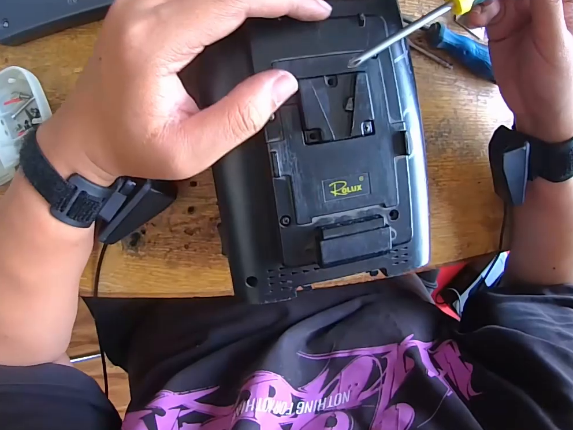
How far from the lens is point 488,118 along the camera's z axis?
0.988ft

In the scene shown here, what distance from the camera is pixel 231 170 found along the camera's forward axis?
216 millimetres

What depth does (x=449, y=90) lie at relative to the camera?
287 millimetres

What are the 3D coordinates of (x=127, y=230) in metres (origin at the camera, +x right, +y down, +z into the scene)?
(-0.117, 0.014, 0.245)

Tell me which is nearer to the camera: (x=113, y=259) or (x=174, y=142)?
(x=174, y=142)

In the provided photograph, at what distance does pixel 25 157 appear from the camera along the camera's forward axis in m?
0.175

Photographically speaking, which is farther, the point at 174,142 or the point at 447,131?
the point at 447,131

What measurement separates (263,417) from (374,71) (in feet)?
0.823

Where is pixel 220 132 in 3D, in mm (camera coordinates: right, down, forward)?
(-30, -38, 159)

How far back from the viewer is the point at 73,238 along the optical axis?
0.675 feet

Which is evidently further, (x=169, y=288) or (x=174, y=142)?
(x=169, y=288)

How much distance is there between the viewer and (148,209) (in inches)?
9.38

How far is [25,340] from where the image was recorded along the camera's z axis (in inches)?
8.15

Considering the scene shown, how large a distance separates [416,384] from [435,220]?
0.500 feet

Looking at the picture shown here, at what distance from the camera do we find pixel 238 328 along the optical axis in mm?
339

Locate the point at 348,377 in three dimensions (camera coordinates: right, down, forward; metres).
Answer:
(0.058, 0.143, 0.288)

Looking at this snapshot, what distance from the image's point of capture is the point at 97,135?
165mm

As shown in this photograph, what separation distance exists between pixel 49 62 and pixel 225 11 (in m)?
0.197

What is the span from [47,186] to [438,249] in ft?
1.106

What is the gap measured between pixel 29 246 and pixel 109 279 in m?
0.107

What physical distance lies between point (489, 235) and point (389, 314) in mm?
136
